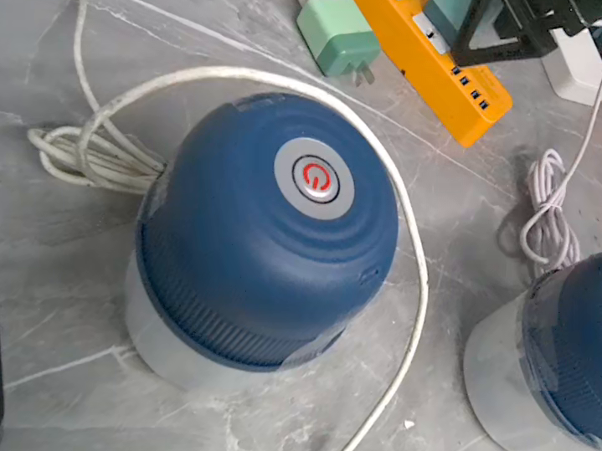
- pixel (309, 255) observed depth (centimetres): 17.8
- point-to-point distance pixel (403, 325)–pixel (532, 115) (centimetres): 26.0
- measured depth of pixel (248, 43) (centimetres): 36.6
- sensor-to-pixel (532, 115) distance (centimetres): 47.8
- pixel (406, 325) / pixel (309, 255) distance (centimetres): 16.2
